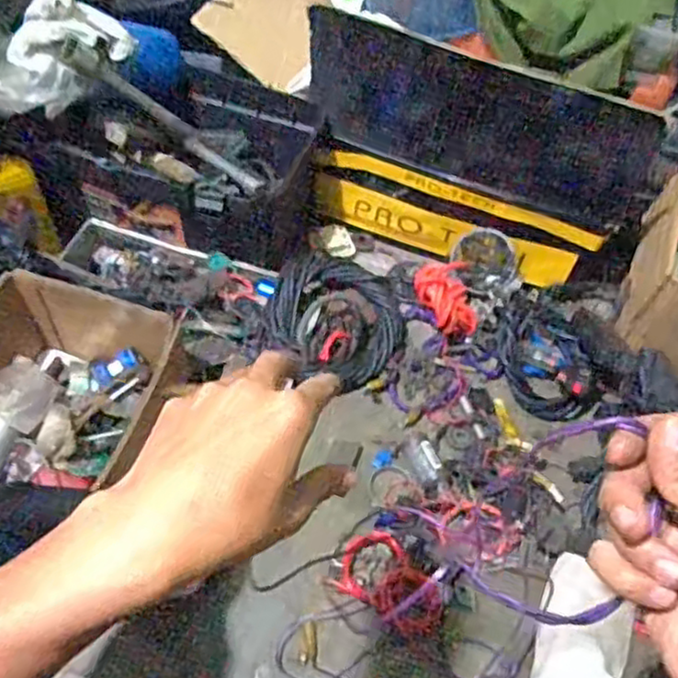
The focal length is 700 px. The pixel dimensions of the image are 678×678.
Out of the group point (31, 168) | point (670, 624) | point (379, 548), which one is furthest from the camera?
point (31, 168)

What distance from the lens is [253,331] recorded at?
0.87 metres

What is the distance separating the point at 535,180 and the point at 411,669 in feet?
1.97

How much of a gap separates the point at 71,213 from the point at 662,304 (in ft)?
2.47

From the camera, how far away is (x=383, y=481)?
81.2 cm

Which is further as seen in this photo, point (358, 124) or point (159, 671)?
point (358, 124)

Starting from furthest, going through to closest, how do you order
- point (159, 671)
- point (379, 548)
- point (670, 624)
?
point (379, 548) → point (159, 671) → point (670, 624)

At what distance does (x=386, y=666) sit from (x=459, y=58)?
0.70m

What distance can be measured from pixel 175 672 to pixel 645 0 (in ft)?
3.11

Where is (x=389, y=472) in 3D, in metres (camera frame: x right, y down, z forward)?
(0.059, 0.156, 0.817)

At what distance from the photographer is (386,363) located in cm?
91.0

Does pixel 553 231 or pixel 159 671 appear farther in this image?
pixel 553 231

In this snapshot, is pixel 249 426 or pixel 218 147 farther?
pixel 218 147

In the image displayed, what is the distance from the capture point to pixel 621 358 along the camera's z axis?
877mm

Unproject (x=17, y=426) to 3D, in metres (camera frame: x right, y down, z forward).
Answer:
(-0.337, 0.092, 0.732)

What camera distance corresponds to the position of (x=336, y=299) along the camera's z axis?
3.007 feet

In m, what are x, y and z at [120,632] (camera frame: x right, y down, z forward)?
(-0.220, 0.296, 0.703)

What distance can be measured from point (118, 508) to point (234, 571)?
50.0 centimetres

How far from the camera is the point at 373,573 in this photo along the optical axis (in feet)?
2.51

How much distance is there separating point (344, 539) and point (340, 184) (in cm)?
48.2

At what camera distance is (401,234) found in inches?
39.67

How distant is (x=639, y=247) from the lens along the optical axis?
0.91 meters

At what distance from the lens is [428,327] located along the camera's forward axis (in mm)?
964
